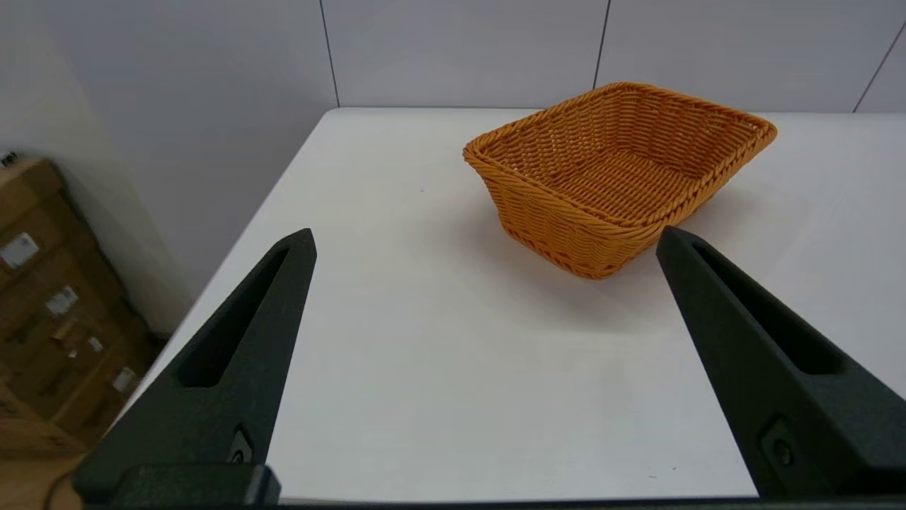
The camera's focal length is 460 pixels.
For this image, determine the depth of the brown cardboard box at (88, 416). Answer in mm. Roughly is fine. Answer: 1080 millimetres
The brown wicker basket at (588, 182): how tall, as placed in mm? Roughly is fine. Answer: 87 millimetres
